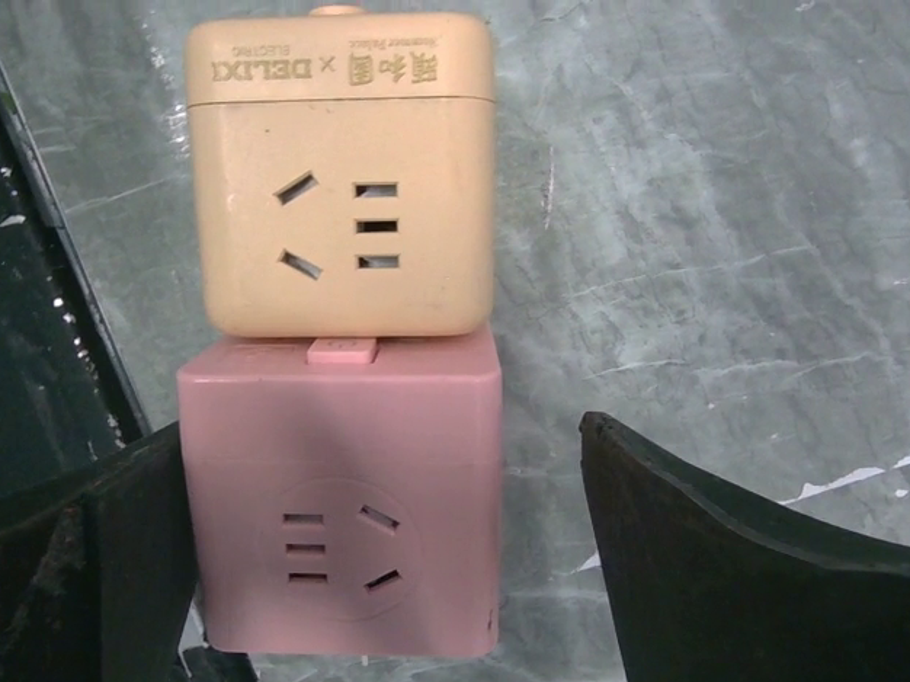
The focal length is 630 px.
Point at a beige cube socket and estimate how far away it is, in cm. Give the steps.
Pixel: (343, 95)
Edge pixels: (194, 172), (493, 172)
Size in the image = 493 − 194 = 299 px
Physical size ≈ 5.5 cm
Distance from the camera = focal length × physical size ÷ size in the image = 630 × 5.5 ÷ 299 = 11.6 cm
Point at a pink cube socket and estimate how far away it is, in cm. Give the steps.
Pixel: (339, 429)
Edge pixels: (337, 341), (352, 653)
Size in the image = √((352 − 337)² + (653 − 341)²) = 312 px
Physical size ≈ 6.0 cm
Distance from the camera = focal length × physical size ÷ size in the image = 630 × 6.0 ÷ 312 = 12.1 cm
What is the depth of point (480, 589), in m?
0.12
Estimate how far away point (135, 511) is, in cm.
10.3
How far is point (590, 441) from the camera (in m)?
0.14
